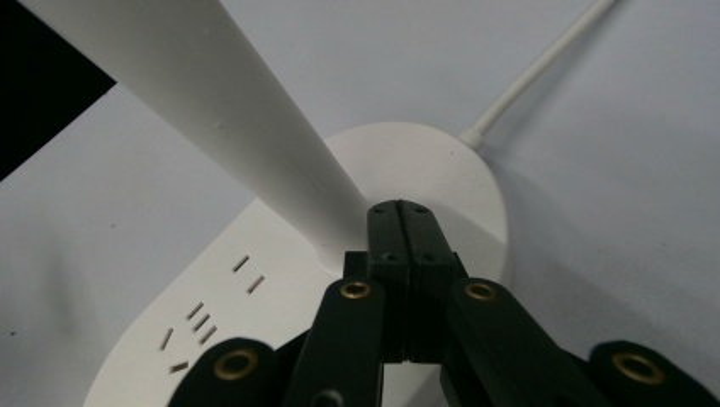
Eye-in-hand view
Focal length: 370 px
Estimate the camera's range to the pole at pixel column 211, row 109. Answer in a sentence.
Relative to the camera, the pole at pixel column 211, row 109 sits at a depth of 6.6cm.

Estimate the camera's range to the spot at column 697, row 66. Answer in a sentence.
Relative to the camera, the spot at column 697, row 66 sits at a depth of 14.3cm.

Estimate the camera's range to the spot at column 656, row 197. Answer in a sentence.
Relative to the camera, the spot at column 656, row 197 sits at a depth of 12.6cm.

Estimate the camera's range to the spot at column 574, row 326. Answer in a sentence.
Relative to the camera, the spot at column 574, row 326 sits at a depth of 11.7cm.

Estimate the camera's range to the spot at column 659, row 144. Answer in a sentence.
Relative to the camera, the spot at column 659, row 144 sits at a depth of 13.4cm.

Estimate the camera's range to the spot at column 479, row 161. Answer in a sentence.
Relative to the camera, the spot at column 479, row 161 sits at a depth of 12.5cm.

